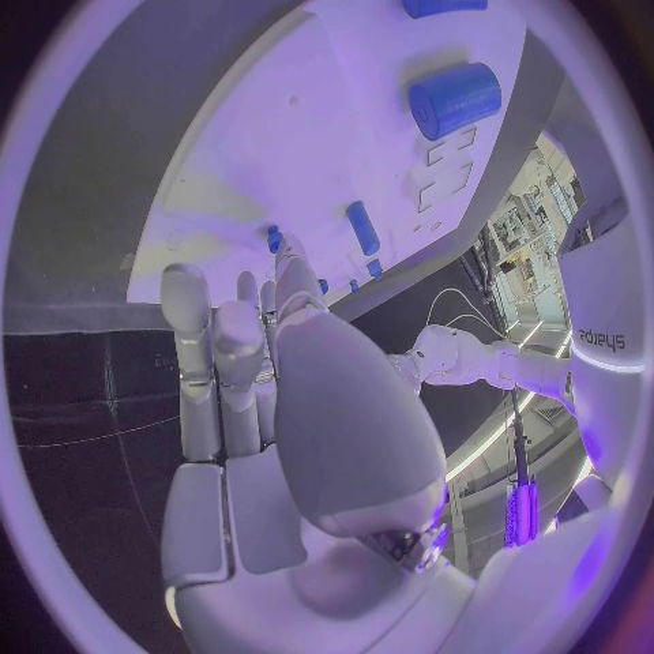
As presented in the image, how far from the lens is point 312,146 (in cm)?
9.8

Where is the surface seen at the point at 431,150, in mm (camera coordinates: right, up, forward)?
(95, 121, 112)

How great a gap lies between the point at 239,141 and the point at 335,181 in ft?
0.262

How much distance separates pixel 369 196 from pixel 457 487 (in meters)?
3.075

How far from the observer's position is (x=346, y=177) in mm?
131

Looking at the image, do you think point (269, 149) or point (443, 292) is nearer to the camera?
point (269, 149)

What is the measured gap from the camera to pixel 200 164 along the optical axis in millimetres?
76

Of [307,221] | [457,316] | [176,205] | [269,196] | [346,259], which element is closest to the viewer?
[176,205]

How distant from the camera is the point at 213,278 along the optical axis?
6.79 inches

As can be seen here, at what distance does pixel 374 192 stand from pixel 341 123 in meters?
0.078

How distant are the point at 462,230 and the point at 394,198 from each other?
333 millimetres

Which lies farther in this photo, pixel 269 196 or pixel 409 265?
pixel 409 265

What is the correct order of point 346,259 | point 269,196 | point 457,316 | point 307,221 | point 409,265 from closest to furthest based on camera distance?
point 269,196 < point 307,221 < point 346,259 < point 409,265 < point 457,316

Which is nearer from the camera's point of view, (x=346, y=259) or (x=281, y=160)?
(x=281, y=160)

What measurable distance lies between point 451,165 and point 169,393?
889 millimetres

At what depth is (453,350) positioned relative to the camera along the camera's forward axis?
0.327 metres

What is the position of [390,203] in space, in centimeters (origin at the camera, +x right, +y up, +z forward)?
(7.8, 10.9, 17.9)

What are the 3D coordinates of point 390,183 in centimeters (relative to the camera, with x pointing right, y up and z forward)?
(6.8, 11.2, 15.1)

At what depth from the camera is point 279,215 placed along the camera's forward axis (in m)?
0.141

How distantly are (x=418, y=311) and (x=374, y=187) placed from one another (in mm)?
700

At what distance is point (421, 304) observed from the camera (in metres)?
0.729

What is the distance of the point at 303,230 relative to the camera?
17.0 cm

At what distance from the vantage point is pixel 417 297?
73.6 centimetres
